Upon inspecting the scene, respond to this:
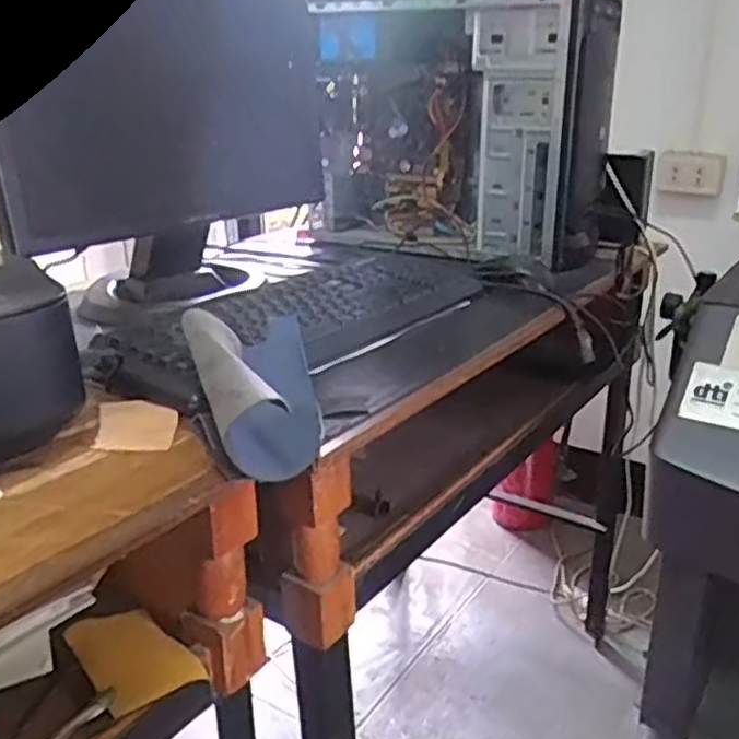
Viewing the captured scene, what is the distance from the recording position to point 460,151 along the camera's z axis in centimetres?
117.6

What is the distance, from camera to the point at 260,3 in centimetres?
96.7

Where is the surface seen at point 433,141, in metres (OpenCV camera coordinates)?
(0.099, -0.353, 1.189)

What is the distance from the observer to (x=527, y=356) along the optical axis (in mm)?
1086

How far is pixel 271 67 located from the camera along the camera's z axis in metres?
1.00

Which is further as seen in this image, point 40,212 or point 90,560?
point 40,212

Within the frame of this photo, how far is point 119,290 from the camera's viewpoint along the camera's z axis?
929 millimetres

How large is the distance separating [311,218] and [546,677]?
92.0cm

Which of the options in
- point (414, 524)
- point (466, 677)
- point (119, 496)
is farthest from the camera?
point (466, 677)

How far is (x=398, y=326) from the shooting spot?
2.621 ft

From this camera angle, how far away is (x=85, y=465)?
0.55m

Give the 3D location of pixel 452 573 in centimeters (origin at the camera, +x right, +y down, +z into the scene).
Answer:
(18.1, 44.7, 167.4)

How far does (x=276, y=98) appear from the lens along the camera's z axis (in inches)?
40.78

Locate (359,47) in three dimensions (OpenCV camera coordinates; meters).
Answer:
(-0.014, -0.455, 1.091)

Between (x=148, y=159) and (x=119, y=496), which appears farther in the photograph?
(x=148, y=159)

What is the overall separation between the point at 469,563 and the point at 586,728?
48.5 centimetres

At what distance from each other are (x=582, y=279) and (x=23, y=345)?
28.94 inches

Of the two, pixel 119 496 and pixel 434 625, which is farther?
pixel 434 625

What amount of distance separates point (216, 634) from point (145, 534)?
0.15 metres

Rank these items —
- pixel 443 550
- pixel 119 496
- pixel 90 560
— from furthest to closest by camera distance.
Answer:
pixel 443 550 → pixel 119 496 → pixel 90 560

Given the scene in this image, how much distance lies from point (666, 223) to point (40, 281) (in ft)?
4.55

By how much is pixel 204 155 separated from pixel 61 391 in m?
0.69

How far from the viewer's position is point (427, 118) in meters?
1.17
